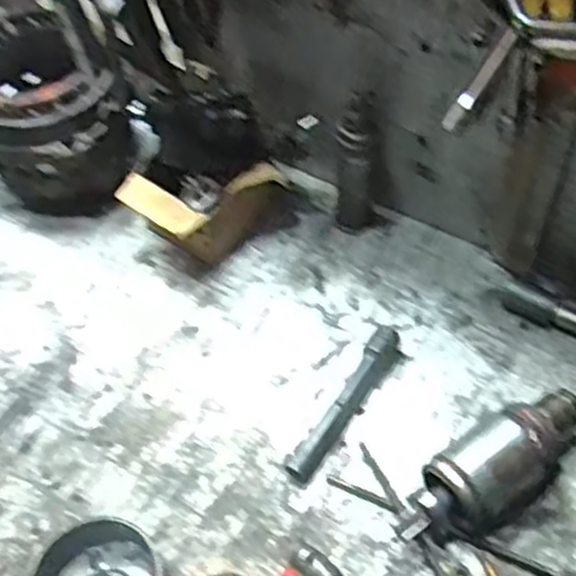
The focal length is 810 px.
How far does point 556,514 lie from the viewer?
53.1 centimetres

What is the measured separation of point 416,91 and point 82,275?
0.301m

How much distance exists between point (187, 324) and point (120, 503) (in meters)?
0.151

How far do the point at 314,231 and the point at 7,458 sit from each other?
0.991 ft

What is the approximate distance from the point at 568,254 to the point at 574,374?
9.1 cm

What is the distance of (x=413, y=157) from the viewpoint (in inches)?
24.07

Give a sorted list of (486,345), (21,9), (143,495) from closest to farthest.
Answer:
1. (143,495)
2. (486,345)
3. (21,9)

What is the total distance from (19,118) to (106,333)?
0.598 ft

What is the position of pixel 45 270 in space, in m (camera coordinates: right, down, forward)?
(-0.202, -0.014, 0.671)

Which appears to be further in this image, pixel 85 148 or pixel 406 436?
pixel 85 148

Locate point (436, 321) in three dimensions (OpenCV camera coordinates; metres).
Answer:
(0.115, 0.026, 0.625)

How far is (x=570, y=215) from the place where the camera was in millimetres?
584

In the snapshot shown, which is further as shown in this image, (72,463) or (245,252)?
(245,252)

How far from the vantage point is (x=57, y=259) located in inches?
26.52

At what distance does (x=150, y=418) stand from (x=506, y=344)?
273 millimetres

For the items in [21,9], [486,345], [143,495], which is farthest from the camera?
[21,9]

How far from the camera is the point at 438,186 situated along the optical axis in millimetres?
629

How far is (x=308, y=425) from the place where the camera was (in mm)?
576

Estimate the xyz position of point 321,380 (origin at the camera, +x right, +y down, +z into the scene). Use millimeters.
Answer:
(25, 69, 600)

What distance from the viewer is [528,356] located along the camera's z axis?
23.82 inches

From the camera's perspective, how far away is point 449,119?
47.5 cm

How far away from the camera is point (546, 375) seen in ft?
1.953

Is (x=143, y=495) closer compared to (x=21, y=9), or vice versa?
(x=143, y=495)
